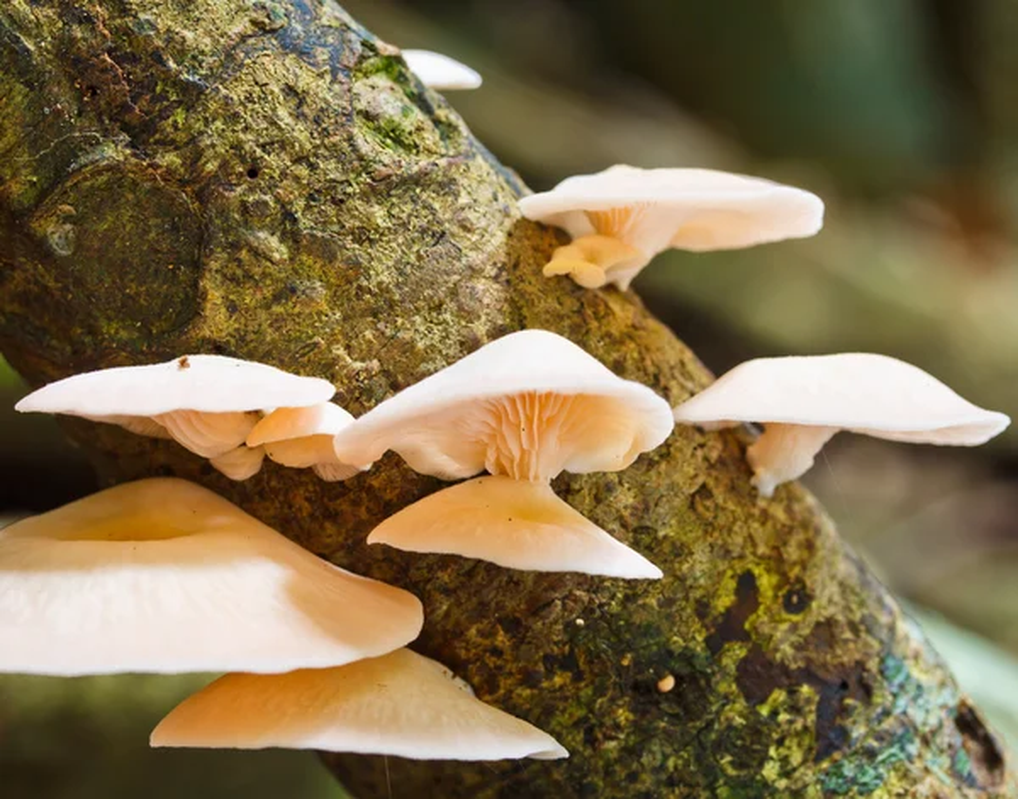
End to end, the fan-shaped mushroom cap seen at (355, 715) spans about 53 millimeters.
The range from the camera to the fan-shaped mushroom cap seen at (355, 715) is 179 millimeters.
